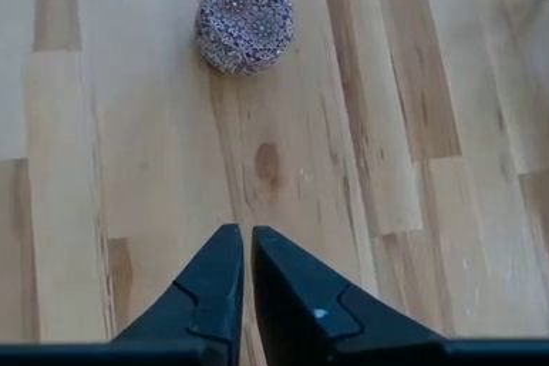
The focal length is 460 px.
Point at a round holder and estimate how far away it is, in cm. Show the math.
Position in the image: (243, 22)
Edge pixels: (195, 23), (293, 23)
Apparent size = 293 - 195 = 98 px
True size: about 6.3 cm
Distance = focal length * true size / apparent size = 460 * 6.3 / 98 = 29.6 cm
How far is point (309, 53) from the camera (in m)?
0.339
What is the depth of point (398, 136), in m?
0.341
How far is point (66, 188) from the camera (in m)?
0.293
